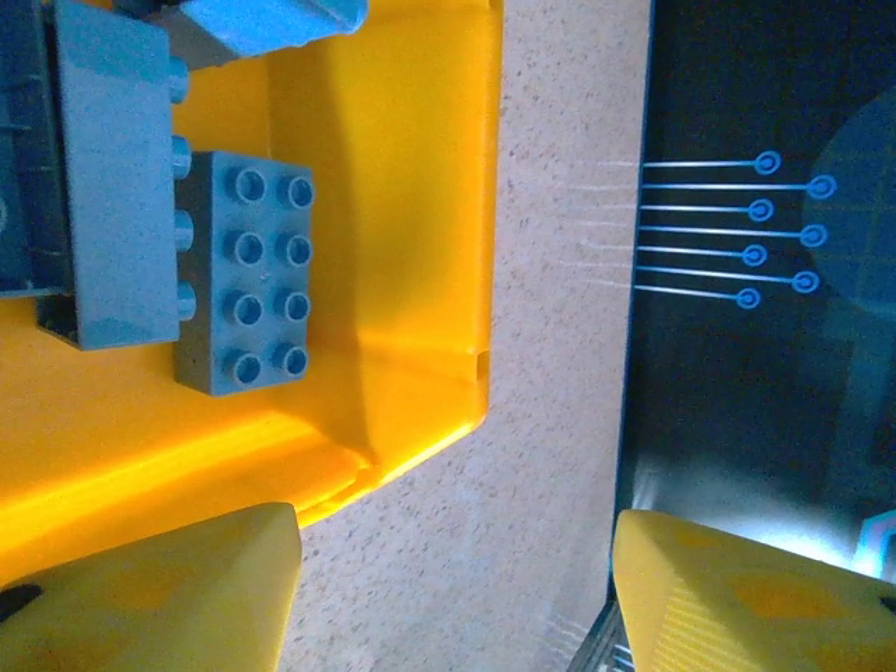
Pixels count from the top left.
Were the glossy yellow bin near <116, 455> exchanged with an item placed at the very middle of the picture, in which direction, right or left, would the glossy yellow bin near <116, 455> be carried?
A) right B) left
A
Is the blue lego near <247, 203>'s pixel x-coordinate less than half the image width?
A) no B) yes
B
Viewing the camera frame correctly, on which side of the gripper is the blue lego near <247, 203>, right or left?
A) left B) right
A
